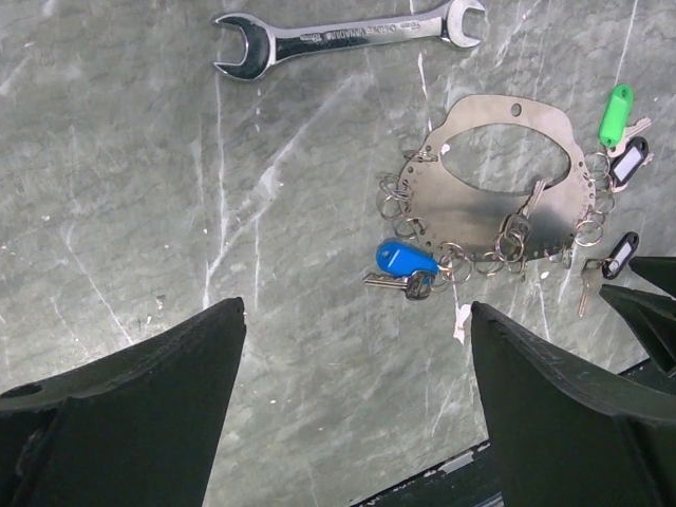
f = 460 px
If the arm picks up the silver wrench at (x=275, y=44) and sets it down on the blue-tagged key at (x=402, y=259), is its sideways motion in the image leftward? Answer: no
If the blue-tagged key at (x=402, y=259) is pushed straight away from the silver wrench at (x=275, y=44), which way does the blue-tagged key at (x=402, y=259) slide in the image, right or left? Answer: right
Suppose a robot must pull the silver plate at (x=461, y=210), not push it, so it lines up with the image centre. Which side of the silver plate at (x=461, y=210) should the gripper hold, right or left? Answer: left
